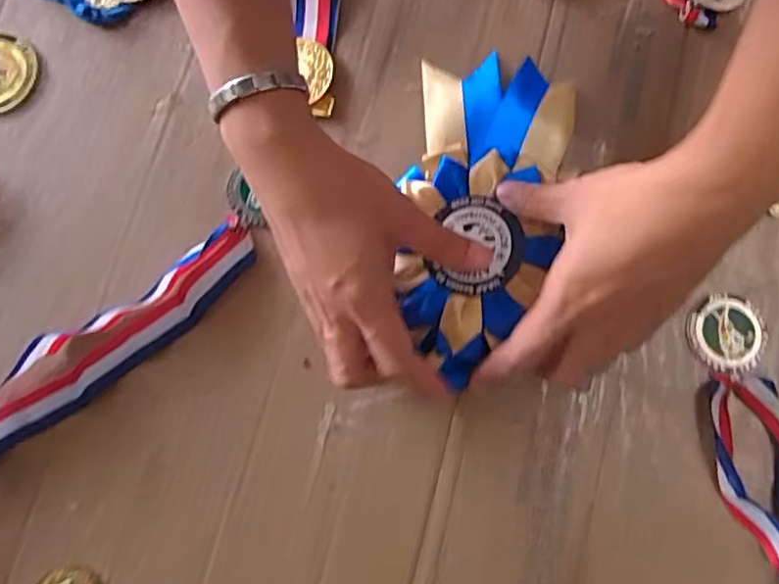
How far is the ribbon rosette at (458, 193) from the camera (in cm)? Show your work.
Edges: (495, 52), (458, 391)
Real span ≈ 21.1 cm
Span in pixels = √((495 - 458)² + (391 - 52)²) = 341 px
Focal length ≈ 610 px
Depth = focal length × real span / span in pixels = 610 × 21.1 / 341 = 37.7 cm
